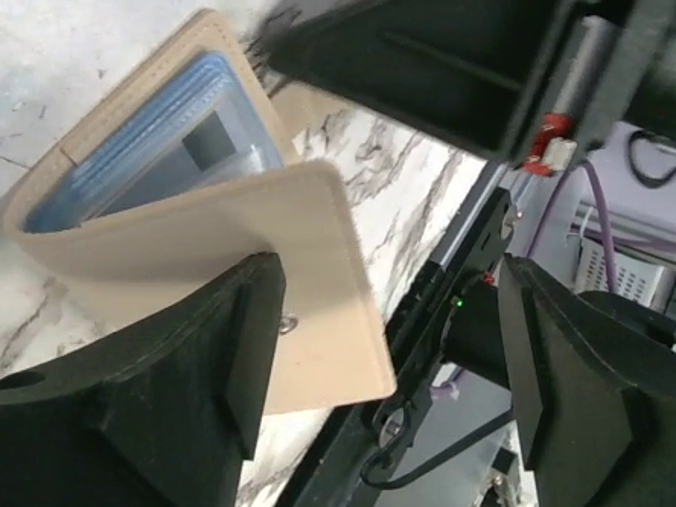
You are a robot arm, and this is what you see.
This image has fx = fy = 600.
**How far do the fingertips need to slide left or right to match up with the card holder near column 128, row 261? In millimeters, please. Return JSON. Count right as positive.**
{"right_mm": -61}

